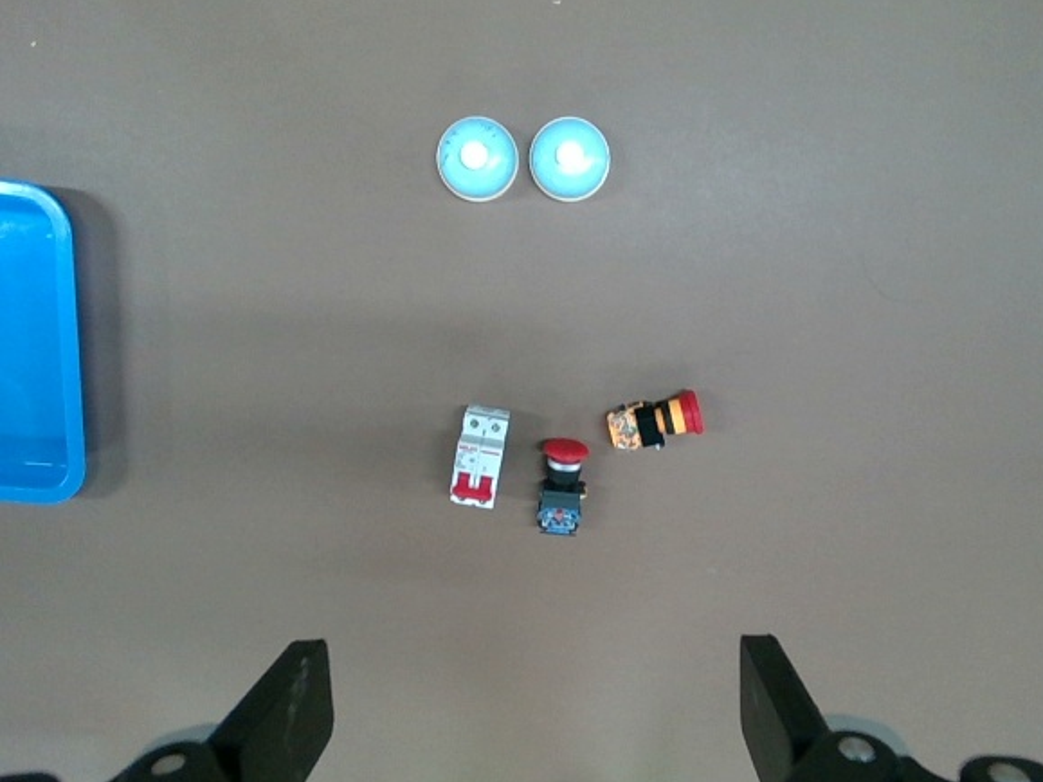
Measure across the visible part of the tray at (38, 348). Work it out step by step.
Real size ~ 25.7 cm
Opposite edges: (43, 190), (43, 503)
Apparent size = 503 - 190 = 313 px
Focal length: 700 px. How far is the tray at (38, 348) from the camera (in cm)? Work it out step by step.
Depth = focal length * real size / apparent size = 700 * 25.7 / 313 = 57.5 cm
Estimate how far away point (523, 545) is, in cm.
62.5
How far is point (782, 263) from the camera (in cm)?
57.2
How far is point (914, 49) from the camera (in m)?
0.537
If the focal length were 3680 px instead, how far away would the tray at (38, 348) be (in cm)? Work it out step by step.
Depth = focal length * real size / apparent size = 3680 * 25.7 / 313 = 302.2 cm
